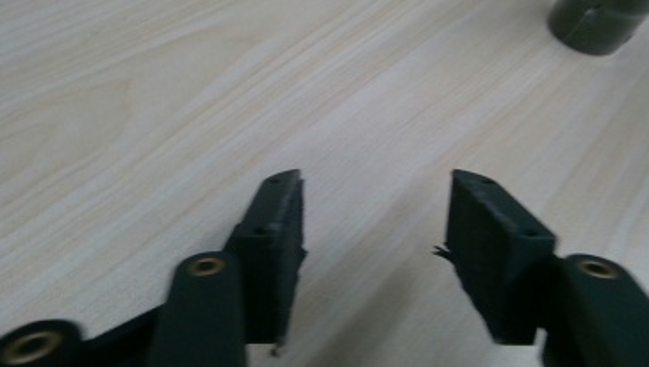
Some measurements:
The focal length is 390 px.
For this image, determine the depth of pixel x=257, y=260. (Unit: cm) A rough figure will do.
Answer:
Estimated at 7 cm.
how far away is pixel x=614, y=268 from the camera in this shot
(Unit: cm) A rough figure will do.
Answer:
Looks like 6 cm.
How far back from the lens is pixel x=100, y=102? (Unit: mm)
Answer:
Maybe 148 mm.
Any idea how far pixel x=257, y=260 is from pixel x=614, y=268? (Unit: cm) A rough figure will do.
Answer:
Straight line: 6 cm.
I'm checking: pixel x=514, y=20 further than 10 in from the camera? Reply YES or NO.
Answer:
NO
